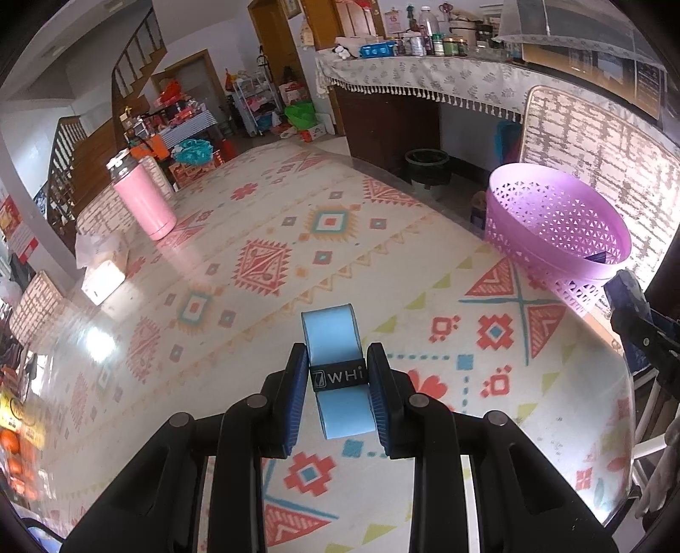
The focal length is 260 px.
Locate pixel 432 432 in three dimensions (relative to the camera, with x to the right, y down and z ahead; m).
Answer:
(0.026, 0.041, 0.060)

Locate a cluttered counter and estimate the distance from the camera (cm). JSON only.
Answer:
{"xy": [425, 72], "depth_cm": 75.5}

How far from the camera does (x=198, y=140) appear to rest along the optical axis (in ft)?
6.40

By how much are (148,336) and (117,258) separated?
0.715 feet

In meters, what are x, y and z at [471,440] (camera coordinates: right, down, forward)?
(0.040, 0.047, 0.061)

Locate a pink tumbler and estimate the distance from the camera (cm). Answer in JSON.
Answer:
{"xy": [145, 200], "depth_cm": 34.6}

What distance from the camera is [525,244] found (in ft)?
0.67

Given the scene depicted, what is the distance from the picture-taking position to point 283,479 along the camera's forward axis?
0.460ft

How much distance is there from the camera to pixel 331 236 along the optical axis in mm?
284

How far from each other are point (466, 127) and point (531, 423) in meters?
1.73

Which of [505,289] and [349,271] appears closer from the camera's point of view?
[505,289]

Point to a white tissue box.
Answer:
[102,272]

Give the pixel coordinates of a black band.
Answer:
(340, 376)

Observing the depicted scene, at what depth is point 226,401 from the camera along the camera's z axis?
7.36 inches

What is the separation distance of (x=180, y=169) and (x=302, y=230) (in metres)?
2.45

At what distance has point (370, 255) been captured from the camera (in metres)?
0.25

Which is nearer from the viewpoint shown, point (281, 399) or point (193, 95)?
point (281, 399)

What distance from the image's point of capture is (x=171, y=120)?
200.3 cm

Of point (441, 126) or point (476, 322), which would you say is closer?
point (476, 322)

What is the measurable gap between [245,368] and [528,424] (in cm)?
22.4

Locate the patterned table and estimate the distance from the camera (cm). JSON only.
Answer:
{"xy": [255, 264], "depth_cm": 28.5}

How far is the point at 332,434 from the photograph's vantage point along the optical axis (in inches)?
4.09
